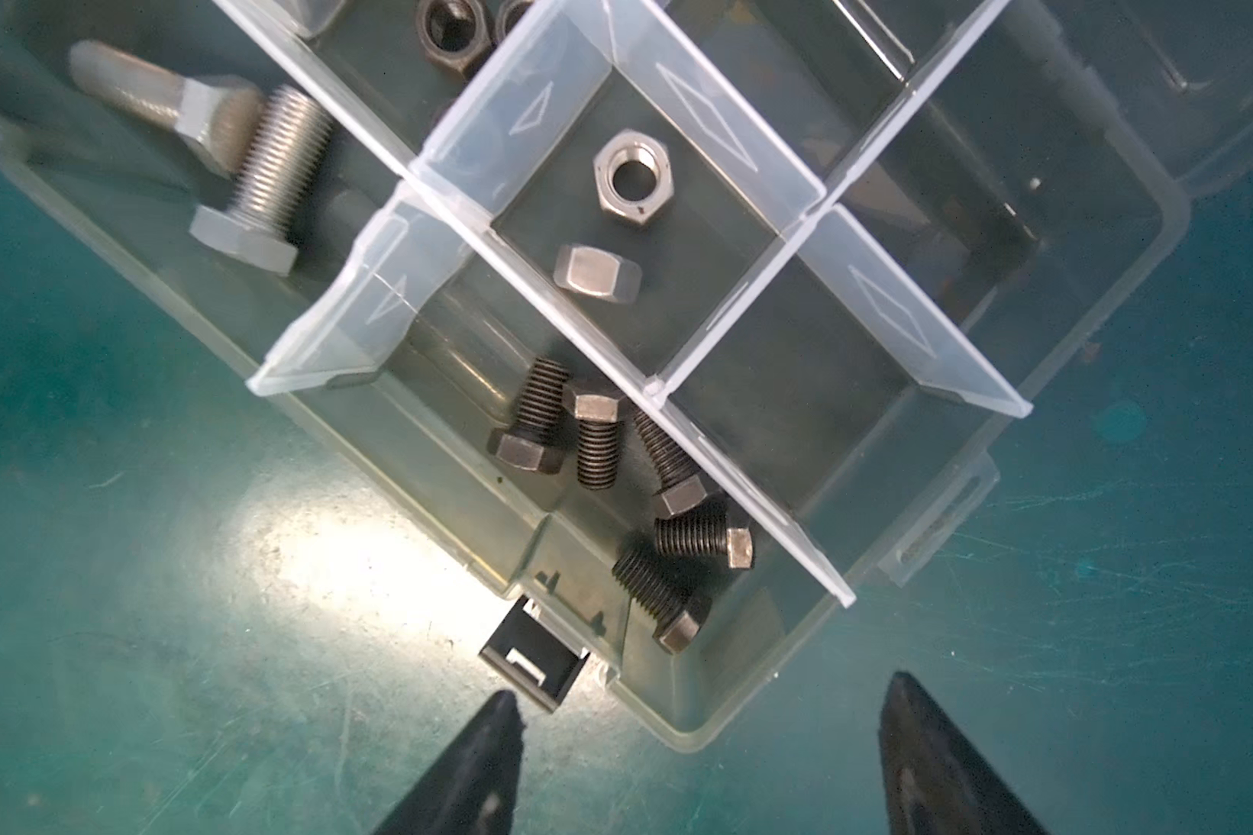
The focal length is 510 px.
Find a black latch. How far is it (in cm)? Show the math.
Location: (525, 650)
Edge pixels: (500, 623), (572, 684)
Size in pixels = sqrt((572 - 500)^2 + (684 - 623)^2) = 94 px
Real size: about 2.5 cm
Depth = focal length * real size / size in pixels = 510 * 2.5 / 94 = 13.6 cm
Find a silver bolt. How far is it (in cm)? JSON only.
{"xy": [210, 109], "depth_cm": 13.5}
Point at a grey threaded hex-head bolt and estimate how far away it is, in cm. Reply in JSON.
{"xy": [245, 230], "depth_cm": 14.5}
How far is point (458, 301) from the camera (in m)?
0.17
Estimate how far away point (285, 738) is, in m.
0.19
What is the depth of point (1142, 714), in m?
0.21
